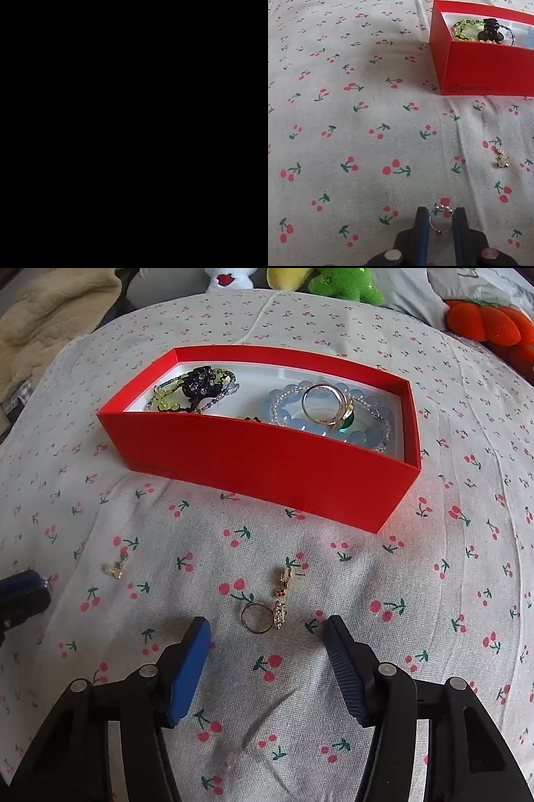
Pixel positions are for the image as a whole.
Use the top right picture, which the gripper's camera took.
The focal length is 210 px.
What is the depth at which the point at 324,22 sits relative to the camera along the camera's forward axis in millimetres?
263

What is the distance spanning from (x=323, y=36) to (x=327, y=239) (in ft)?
0.787

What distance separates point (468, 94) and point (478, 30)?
69mm

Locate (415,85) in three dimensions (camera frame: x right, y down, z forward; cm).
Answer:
(1.2, -4.2, 18.3)

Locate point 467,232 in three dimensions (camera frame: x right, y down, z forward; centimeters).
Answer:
(2.8, 4.4, 8.2)

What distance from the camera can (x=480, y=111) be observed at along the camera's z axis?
0.167 metres

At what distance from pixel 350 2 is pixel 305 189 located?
0.310m

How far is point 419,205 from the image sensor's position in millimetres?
126

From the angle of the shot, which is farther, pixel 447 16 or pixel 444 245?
pixel 447 16

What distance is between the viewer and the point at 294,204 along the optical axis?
129 millimetres

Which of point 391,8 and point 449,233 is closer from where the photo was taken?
point 449,233

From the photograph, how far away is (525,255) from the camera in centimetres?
9.8

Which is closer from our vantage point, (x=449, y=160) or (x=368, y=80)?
(x=449, y=160)

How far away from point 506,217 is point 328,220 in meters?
0.117

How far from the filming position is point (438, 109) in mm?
166

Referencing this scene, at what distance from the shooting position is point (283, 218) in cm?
12.3

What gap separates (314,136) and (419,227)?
0.107 m

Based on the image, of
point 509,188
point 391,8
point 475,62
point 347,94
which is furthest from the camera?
point 391,8

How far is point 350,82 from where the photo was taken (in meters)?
0.186

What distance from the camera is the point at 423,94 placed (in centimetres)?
17.7

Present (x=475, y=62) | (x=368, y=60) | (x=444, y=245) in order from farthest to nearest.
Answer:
1. (x=368, y=60)
2. (x=475, y=62)
3. (x=444, y=245)

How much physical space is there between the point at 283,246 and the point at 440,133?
14.1 cm

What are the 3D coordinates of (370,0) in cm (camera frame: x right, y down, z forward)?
(-5.9, -22.0, 29.8)
